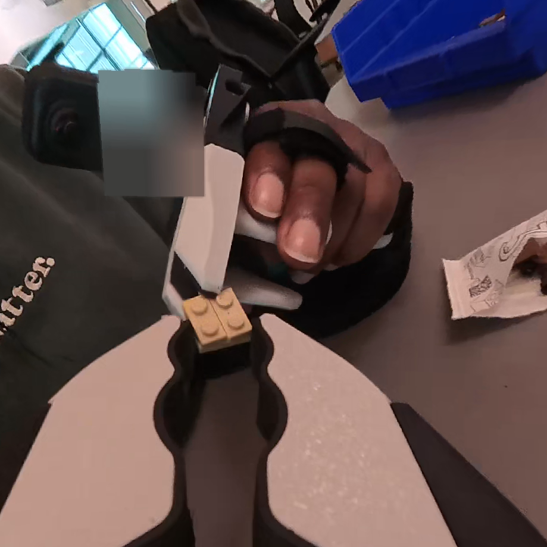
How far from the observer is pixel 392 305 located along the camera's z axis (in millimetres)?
294

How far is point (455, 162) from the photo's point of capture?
388 millimetres

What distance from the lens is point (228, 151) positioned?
174mm

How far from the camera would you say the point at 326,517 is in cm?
6.8

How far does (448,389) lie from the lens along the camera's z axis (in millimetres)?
220

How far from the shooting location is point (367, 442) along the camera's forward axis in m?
0.08

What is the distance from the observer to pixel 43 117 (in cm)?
23.0

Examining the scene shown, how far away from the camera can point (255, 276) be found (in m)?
0.21
